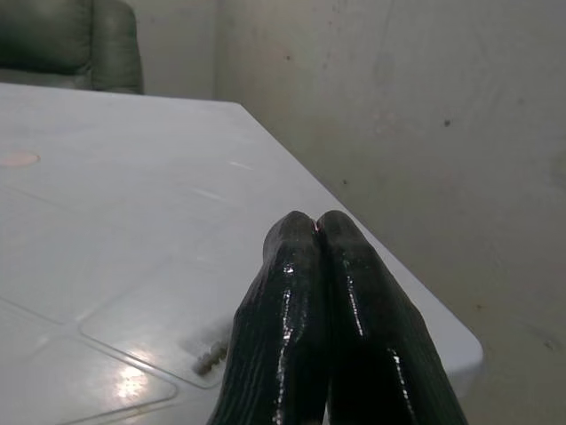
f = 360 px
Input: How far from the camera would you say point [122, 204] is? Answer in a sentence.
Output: It's about 38.4 centimeters away.
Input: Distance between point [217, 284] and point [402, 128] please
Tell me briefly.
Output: Approximately 43.3 centimeters.
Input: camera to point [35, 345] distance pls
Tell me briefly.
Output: 22.8 centimeters, roughly.
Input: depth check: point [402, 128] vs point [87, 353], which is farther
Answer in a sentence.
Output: The farther one is point [402, 128].
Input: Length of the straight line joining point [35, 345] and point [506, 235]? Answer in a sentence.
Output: I'd say 47.2 centimeters.
